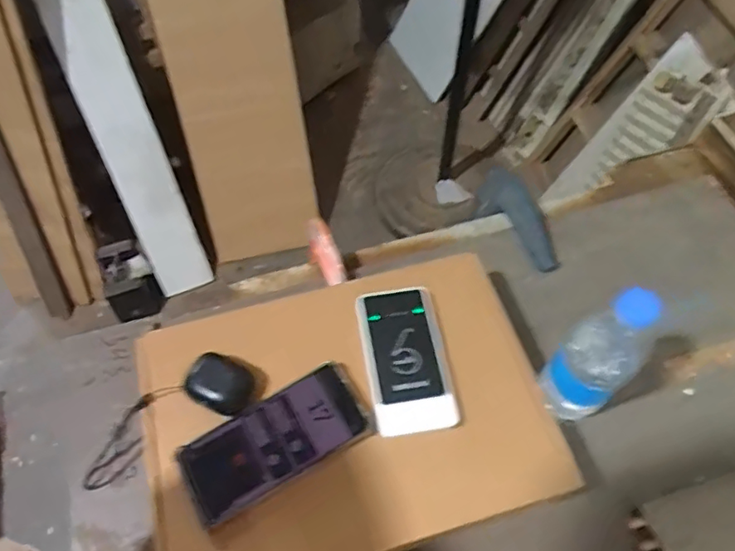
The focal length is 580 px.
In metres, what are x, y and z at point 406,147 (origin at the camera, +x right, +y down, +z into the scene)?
(0.114, -0.380, 1.717)

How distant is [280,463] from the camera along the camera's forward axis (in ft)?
1.650

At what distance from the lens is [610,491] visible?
0.575 meters

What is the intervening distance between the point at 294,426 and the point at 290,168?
116.1 centimetres

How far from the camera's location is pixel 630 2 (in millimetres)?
1389

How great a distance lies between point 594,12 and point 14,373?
5.534 ft

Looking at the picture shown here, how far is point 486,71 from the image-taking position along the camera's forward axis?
182.0cm

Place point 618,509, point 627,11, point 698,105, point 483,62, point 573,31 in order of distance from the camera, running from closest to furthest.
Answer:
point 618,509 < point 698,105 < point 627,11 < point 573,31 < point 483,62

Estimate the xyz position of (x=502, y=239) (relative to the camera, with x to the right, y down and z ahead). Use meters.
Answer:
(0.171, -0.046, 0.732)

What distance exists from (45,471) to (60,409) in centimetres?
14.9

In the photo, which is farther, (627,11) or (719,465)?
(627,11)

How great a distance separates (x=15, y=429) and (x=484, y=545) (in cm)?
121.3

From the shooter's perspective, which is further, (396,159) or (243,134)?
(396,159)

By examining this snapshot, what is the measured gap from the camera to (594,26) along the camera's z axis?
1.455m

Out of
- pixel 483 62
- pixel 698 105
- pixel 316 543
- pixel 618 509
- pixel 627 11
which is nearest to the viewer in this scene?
pixel 316 543

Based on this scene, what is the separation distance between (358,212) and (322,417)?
1.286 m

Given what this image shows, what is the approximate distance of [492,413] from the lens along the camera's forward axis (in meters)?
0.522

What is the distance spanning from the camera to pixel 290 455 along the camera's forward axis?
50.6 cm

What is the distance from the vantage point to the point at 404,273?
60.1 centimetres

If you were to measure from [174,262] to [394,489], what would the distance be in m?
1.194

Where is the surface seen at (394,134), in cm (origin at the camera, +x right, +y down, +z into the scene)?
(8.1, -42.1, 173.4)

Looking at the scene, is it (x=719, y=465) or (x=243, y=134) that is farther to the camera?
(x=243, y=134)

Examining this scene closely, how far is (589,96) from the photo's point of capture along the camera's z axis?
155.7 centimetres
